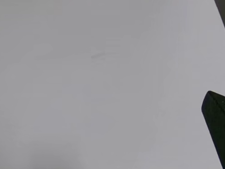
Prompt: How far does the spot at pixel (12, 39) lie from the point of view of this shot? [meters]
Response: 0.388 meters.

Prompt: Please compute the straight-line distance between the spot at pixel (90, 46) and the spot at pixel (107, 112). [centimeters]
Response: It comes to 10.4 centimeters.

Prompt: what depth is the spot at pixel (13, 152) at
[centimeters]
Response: Estimated at 30.6 centimeters.

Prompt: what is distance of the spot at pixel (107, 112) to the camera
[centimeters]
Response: Roughly 36.3 centimeters.

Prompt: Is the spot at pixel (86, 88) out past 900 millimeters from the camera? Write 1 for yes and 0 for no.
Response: 0

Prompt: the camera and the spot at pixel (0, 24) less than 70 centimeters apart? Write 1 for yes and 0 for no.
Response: 1

